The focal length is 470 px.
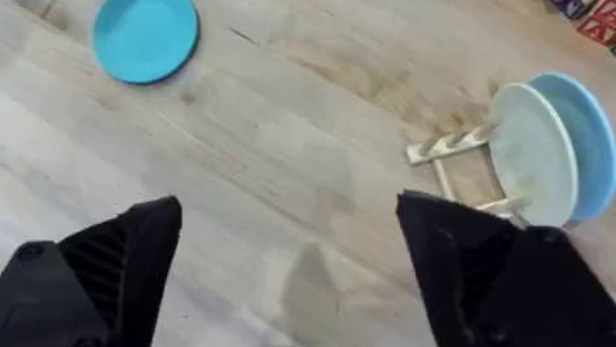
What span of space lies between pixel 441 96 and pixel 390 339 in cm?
22.7

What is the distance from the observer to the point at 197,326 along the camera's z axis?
436 mm

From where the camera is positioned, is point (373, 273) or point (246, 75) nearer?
point (373, 273)

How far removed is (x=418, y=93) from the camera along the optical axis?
45.4 cm

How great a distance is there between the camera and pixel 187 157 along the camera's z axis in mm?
465

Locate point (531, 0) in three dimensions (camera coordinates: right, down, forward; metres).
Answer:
(0.211, -0.164, 0.459)

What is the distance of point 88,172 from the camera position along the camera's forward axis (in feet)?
1.549

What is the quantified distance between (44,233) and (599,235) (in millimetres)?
518

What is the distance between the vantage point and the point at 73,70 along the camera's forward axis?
494 mm

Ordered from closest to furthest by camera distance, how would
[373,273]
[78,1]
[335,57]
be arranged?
[373,273] < [335,57] < [78,1]

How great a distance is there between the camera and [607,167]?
0.323 m

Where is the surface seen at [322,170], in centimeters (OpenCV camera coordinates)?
(1.4, -0.3, 45.0)

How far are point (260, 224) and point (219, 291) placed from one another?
0.073 meters

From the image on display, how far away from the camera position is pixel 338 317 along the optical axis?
42.5 centimetres

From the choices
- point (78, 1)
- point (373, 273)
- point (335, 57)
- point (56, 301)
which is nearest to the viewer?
point (56, 301)

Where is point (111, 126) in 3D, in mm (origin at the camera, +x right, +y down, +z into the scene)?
(-202, -49, 478)

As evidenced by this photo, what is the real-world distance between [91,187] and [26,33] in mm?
195

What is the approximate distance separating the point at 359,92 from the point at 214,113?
5.69 inches

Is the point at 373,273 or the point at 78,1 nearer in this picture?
the point at 373,273

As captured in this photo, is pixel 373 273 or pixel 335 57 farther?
pixel 335 57

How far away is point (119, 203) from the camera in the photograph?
0.463m

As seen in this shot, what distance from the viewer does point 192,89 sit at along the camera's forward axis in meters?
0.476

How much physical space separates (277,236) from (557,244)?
0.325 meters
